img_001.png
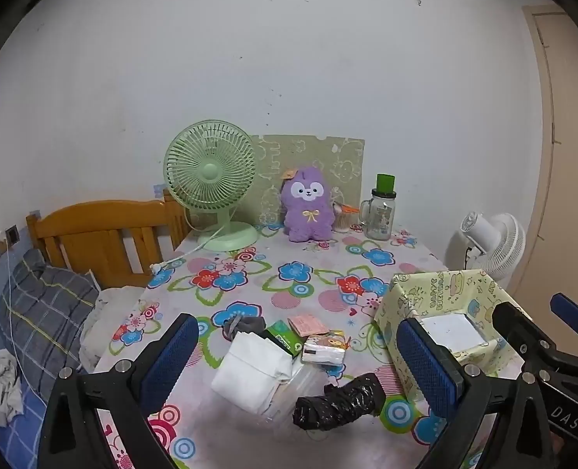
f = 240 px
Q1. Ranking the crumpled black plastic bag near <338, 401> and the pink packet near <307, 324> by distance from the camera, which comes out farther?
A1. pink packet

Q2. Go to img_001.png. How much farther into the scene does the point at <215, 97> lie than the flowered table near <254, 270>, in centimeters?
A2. 10.0

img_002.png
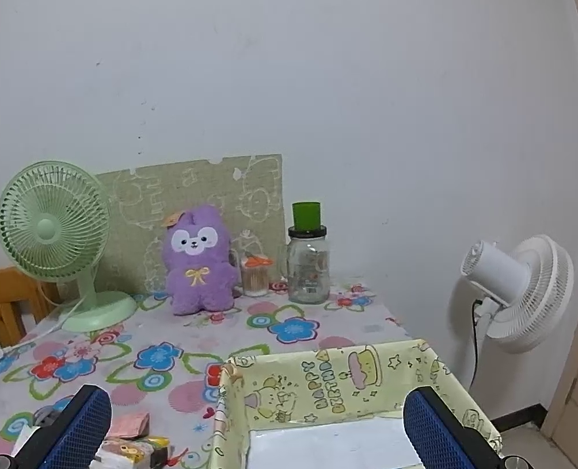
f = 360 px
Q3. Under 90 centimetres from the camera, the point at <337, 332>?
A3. Yes

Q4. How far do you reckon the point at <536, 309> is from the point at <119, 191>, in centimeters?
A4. 93.5

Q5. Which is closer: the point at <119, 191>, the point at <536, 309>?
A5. point at <536, 309>

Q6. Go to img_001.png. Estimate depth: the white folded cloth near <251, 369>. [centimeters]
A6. 23.4

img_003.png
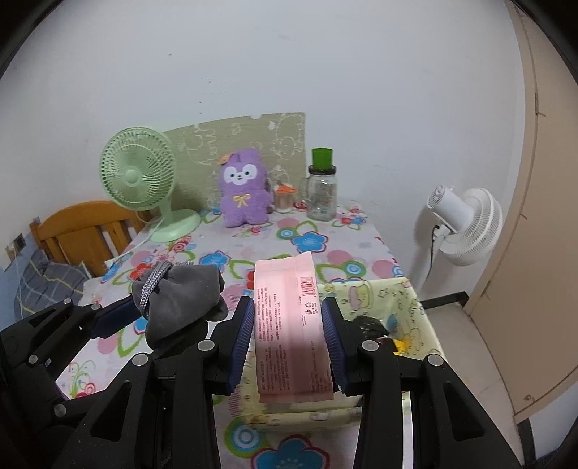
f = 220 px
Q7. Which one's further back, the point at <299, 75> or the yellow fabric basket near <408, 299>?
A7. point at <299, 75>

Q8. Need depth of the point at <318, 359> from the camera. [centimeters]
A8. 10.5

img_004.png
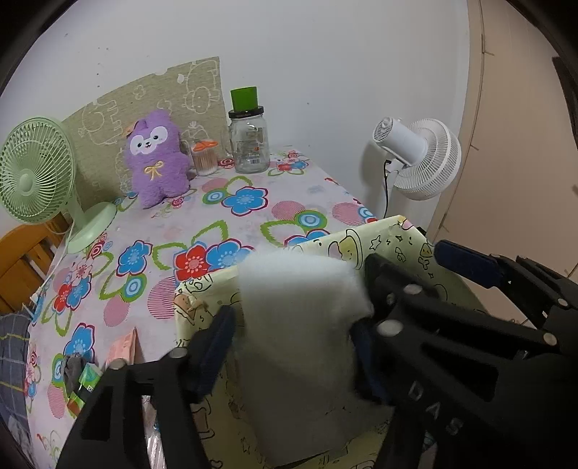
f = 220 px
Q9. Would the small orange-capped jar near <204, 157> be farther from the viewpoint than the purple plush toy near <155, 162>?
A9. Yes

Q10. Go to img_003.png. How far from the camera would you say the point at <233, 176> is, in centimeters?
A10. 56.2

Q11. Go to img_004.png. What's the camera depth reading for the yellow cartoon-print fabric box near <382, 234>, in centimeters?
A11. 18.1

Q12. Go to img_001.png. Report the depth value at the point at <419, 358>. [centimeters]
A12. 7.5

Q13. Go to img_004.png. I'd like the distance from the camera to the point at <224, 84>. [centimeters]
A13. 40.8

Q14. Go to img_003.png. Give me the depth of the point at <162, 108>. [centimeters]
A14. 50.3

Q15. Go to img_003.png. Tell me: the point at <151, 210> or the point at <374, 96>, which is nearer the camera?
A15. point at <374, 96>

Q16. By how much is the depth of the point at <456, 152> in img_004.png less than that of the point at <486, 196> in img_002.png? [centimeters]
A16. 38.1

